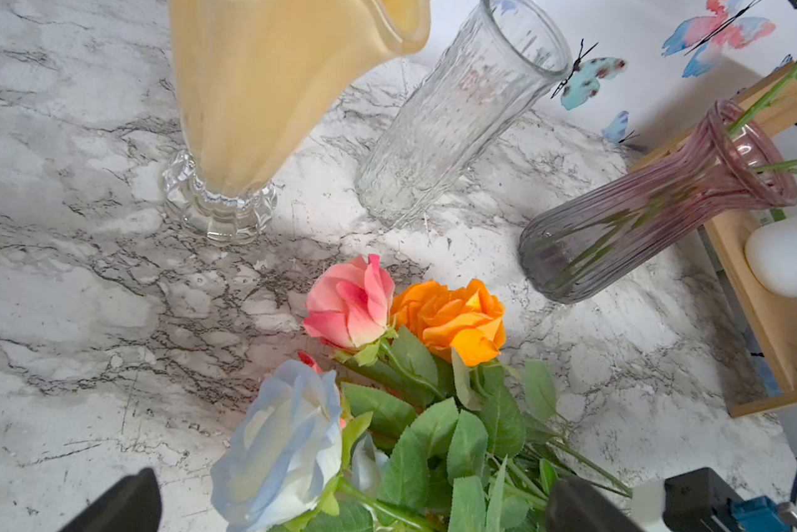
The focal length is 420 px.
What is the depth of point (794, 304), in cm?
58.5
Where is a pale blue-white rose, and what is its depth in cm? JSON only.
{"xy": [277, 466], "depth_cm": 18.0}
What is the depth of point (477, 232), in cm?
46.4
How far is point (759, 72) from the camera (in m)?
0.632
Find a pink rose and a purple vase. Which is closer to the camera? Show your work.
Pink rose: pixel (352, 292), depth ≈ 26.1 cm
Purple vase: pixel (592, 238), depth ≈ 40.6 cm
Depths: 26.1 < 40.6
Answer: pink rose
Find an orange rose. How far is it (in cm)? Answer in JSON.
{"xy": [455, 319], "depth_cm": 28.6}
